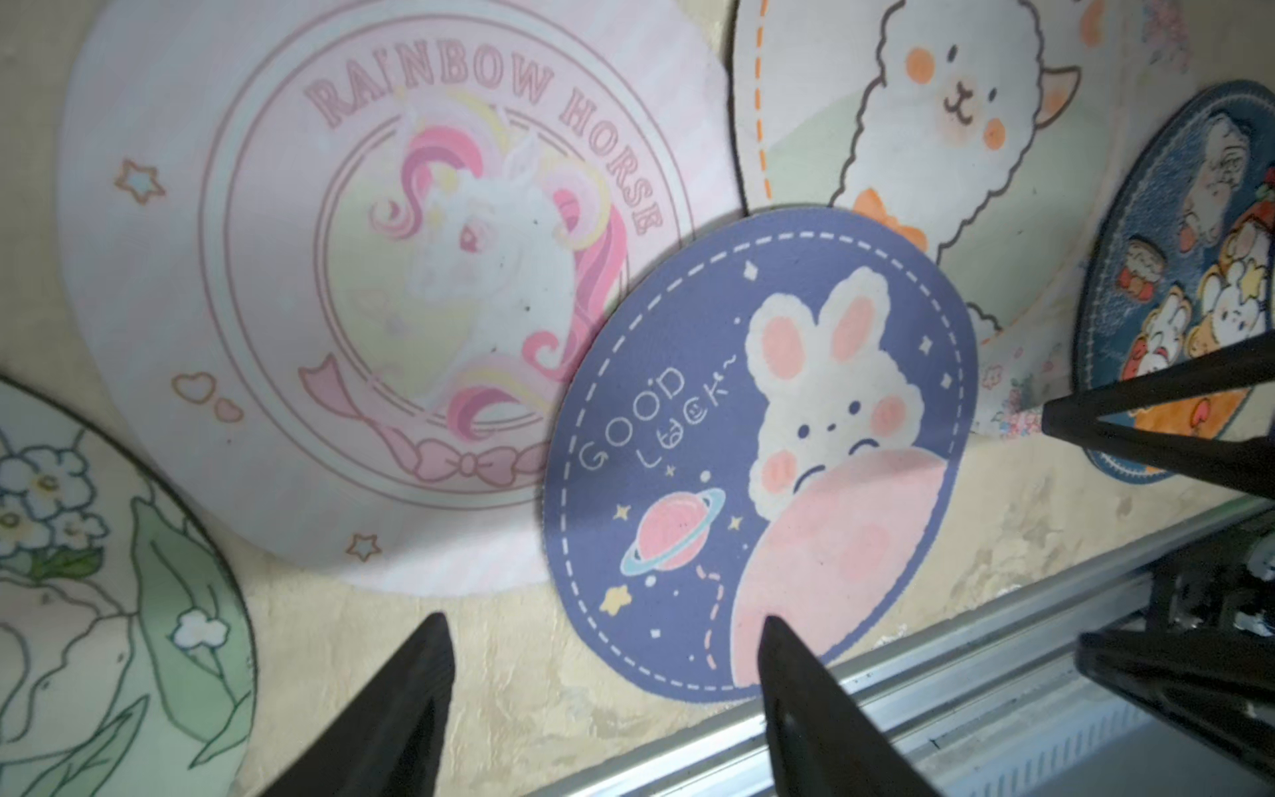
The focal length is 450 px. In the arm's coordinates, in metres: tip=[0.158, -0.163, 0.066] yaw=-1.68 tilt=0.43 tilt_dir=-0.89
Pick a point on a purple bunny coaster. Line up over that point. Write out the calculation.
Purple bunny coaster: at (760, 449)
Going straight down, the gripper lands at: (572, 523)
Gap right in the image: about 0.070 m
Gap up in the image: about 0.017 m
Image right, in the arm's axes = (cos(yaw), sin(yaw)) = (cos(-1.68), sin(-1.68)) = (-0.109, -0.994)
Image up, in the arm's axes = (-sin(yaw), cos(yaw)) = (0.994, -0.109)
Move = gap right * image right + gap up * image up = 0.070 * (-0.109, -0.994) + 0.017 * (0.994, -0.109) = (0.009, -0.071) m
Target = tip + move = (0.158, -0.163) + (0.009, -0.071) = (0.167, -0.234) m
Distance to move = sqrt(0.009^2 + (-0.071)^2) = 0.072 m
Lined up before the move (within 0.02 m)? 0.072 >= 0.02, so no
